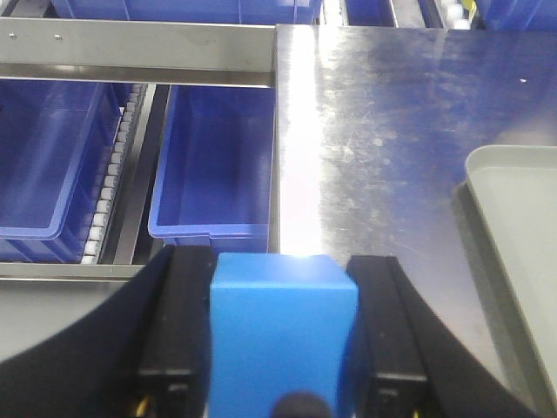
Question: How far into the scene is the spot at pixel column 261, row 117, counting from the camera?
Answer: about 1240 millimetres

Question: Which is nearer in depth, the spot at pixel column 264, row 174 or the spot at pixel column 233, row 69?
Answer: the spot at pixel column 233, row 69

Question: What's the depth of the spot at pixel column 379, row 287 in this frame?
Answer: about 99 millimetres

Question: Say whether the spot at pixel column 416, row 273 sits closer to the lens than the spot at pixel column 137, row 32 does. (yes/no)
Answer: yes

